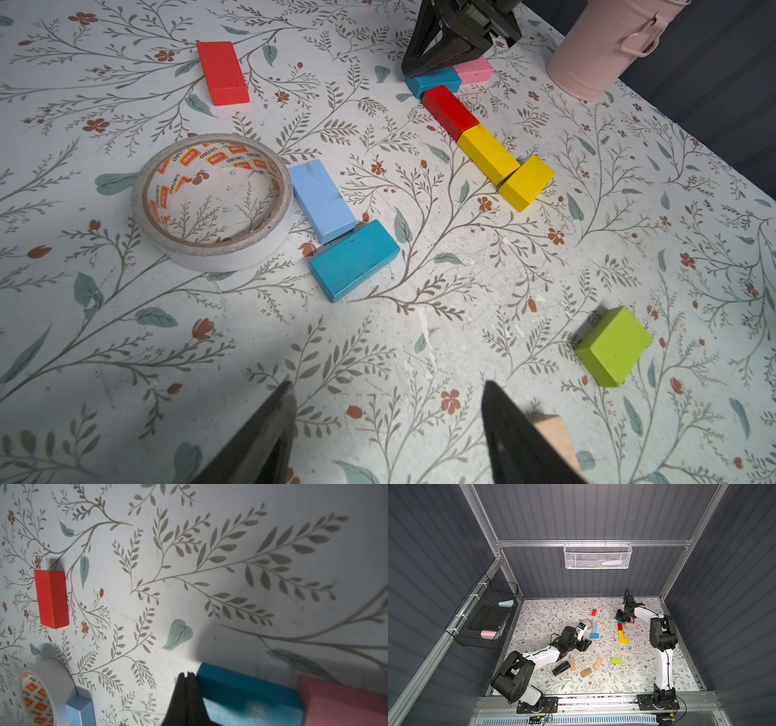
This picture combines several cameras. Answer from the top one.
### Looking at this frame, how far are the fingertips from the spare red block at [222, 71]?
Around 274 millimeters to the spare red block at [222, 71].

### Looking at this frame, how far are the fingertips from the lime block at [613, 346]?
Around 206 millimeters to the lime block at [613, 346].

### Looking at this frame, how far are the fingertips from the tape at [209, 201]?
Around 183 millimeters to the tape at [209, 201].

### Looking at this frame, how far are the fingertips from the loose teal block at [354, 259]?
Around 103 millimeters to the loose teal block at [354, 259].

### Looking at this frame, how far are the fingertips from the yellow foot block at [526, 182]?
Around 240 millimeters to the yellow foot block at [526, 182].

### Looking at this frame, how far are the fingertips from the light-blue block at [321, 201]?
Around 142 millimeters to the light-blue block at [321, 201].

